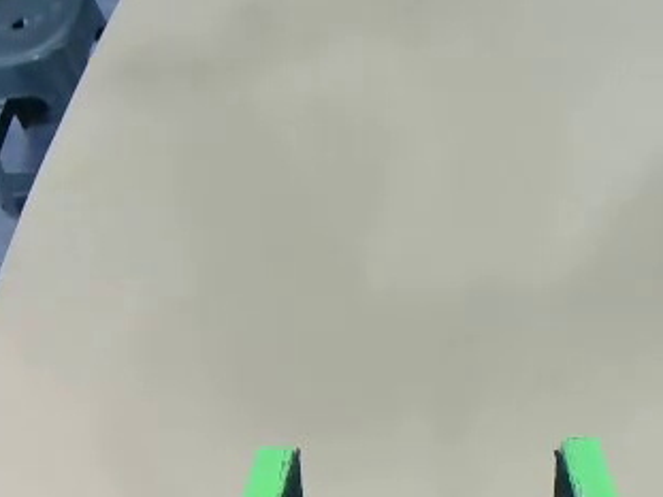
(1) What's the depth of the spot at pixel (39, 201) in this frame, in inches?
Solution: The depth is 21.5 inches.
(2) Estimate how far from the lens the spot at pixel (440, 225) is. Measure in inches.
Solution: Somewhere near 19.8 inches.
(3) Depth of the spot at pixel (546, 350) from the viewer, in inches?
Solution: Somewhere near 17.5 inches.
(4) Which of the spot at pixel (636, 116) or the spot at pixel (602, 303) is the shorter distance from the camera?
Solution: Going with the spot at pixel (602, 303).
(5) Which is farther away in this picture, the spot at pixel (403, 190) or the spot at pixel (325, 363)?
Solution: I'd go with the spot at pixel (403, 190).
